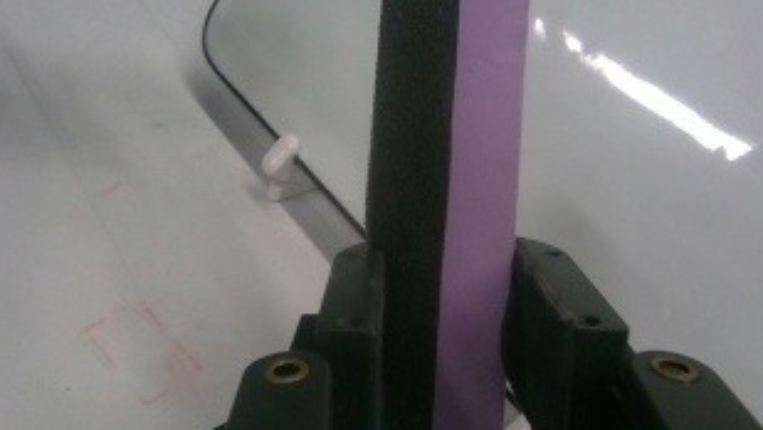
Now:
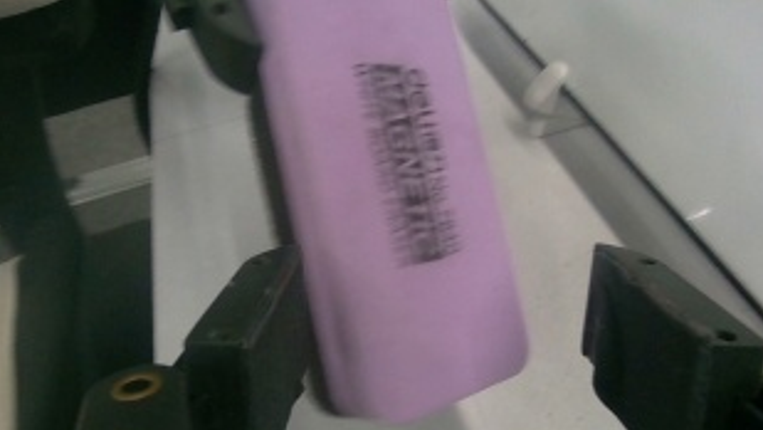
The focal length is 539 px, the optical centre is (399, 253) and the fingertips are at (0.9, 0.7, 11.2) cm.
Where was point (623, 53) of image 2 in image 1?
[344, 131]
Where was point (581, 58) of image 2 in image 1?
[309, 133]
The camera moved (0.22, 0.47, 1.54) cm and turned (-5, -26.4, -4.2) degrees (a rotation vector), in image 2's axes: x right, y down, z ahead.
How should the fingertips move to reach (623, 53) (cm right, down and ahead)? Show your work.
In image 1: (344, 131)
Lens distortion: small, but the point shifts too little to triangulate reliably
Estimated depth ≈ 21.3 cm
Right of the camera = (x - centre x) * depth / focal length = (623 - 399) * 21.3 / 539 = 8.9 cm
Down from the camera = (y - centre y) * depth / focal length = (53 - 253) * 21.3 / 539 = -7.9 cm
From the fingertips = (right, down, depth) - fingertips = (8.9, -7.9, 21.3) - (0.9, 0.7, 11.2) = (8.0, -8.6, 10.1) cm
Between the fingers? no
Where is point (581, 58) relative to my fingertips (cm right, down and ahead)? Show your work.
In image 1: (309, 133)
Lens distortion: small, but the point shifts too little to triangulate reliably
Estimated depth ≈ 22.9 cm
Right of the camera = (x - centre x) * depth / focal length = (581 - 399) * 22.9 / 539 = 7.7 cm
Down from the camera = (y - centre y) * depth / focal length = (58 - 253) * 22.9 / 539 = -8.3 cm
From the fingertips = (right, down, depth) - fingertips = (7.7, -8.3, 22.9) - (0.9, 0.7, 11.2) = (6.8, -9.0, 11.7) cm
Between the fingers? no
